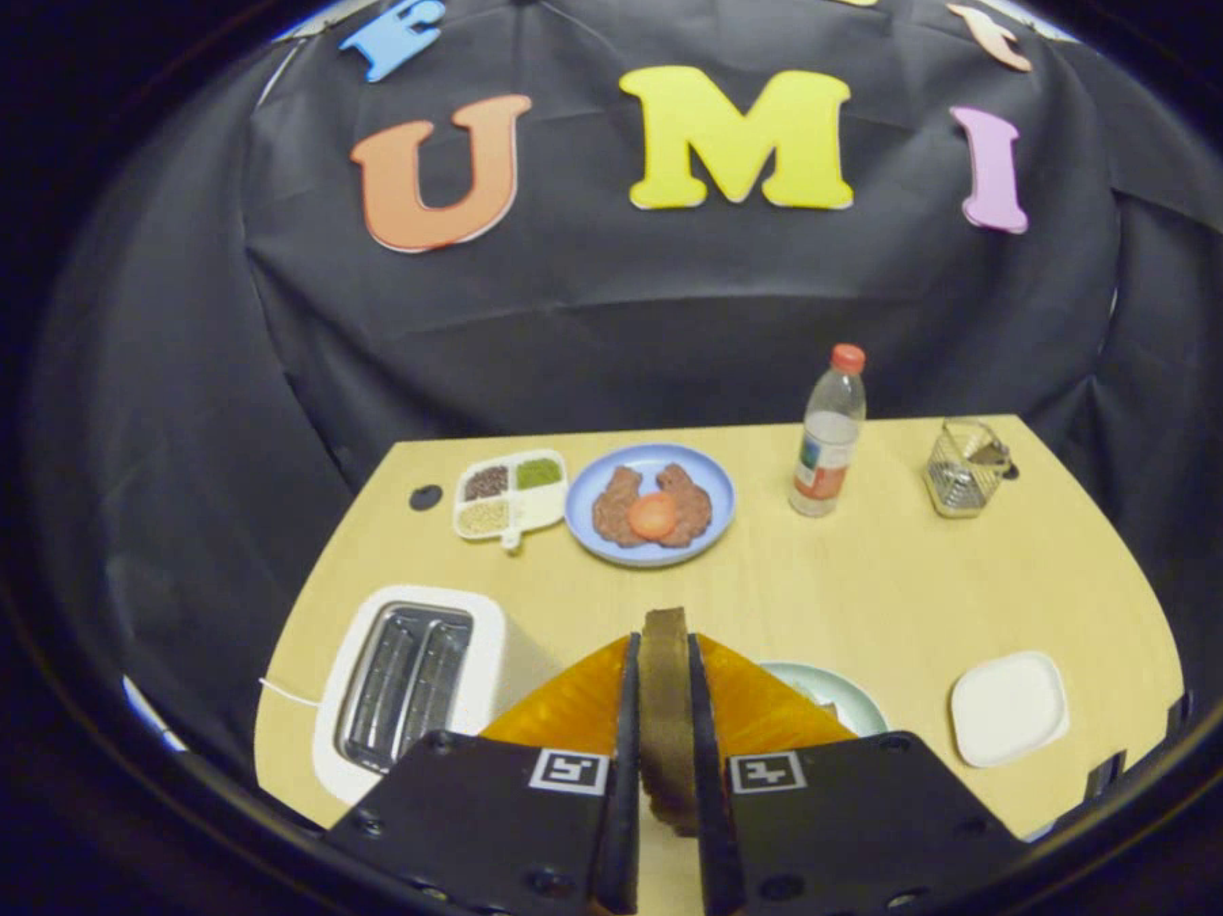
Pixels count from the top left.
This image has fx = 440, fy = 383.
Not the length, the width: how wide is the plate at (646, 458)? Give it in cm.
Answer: 20.3 centimeters wide.
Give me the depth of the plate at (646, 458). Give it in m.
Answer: It's about 0.590 meters away.
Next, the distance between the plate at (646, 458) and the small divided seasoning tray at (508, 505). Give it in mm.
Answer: ~198 millimeters
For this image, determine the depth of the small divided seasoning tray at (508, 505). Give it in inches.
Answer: The small divided seasoning tray at (508, 505) sits about 20.4 inches away.
